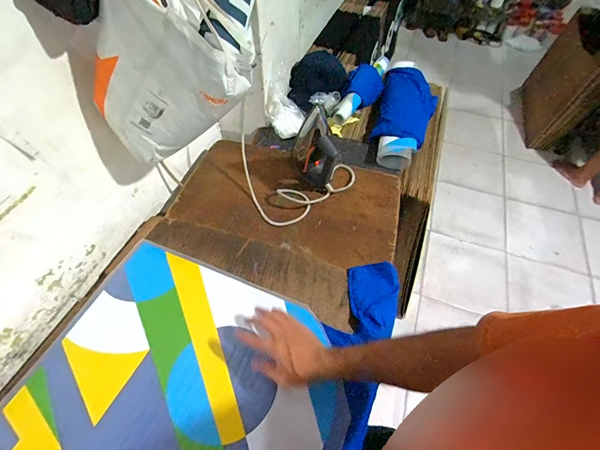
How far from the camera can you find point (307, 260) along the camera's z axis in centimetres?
73.9

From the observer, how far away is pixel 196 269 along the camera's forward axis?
711 mm

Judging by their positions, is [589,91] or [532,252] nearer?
[532,252]

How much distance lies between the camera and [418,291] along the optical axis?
1557mm

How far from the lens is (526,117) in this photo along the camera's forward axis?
2.084m

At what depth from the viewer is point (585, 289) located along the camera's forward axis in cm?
158.1

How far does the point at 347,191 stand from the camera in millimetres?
847

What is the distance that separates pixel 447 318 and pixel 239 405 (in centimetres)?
129.6

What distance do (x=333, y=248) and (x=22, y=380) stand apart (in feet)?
2.157

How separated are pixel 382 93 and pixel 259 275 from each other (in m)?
0.754

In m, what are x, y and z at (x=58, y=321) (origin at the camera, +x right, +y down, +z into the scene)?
(-0.507, 0.204, 0.670)

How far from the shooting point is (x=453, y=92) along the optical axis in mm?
2527

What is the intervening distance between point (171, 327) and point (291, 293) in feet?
0.822

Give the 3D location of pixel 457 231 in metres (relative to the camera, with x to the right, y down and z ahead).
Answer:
(0.870, 0.037, 1.767)

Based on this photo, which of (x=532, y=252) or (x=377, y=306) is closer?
(x=377, y=306)

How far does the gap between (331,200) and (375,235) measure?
0.144 metres

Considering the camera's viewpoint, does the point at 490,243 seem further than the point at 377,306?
Yes

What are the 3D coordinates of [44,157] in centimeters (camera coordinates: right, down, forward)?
(-43.3, -11.4, 54.1)

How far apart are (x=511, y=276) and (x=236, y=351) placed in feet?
5.114

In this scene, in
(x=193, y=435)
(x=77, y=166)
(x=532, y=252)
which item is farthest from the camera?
(x=532, y=252)

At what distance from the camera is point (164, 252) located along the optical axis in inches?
29.13

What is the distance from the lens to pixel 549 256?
65.92 inches

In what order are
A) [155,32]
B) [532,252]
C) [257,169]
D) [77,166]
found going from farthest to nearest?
[532,252] → [257,169] → [77,166] → [155,32]
